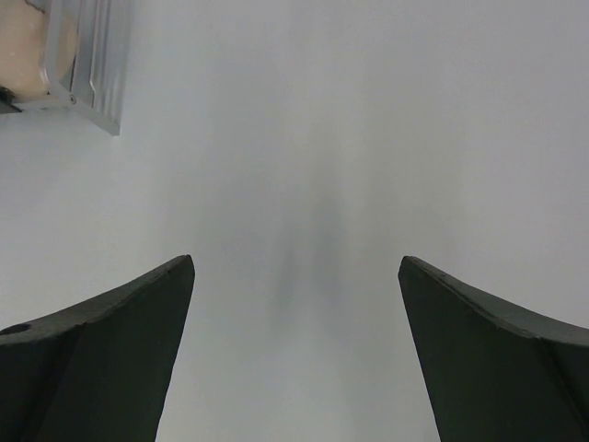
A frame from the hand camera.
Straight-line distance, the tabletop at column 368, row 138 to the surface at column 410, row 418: 23.9 centimeters.
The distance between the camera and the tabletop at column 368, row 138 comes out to 33.0 centimeters.
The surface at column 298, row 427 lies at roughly 29.4 centimeters from the camera.
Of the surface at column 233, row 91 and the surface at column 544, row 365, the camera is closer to the surface at column 544, row 365.
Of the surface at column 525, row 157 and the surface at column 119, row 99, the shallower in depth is the surface at column 525, row 157.
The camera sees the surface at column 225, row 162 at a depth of 34.5 centimeters.
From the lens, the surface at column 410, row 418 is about 28.5 centimeters away.
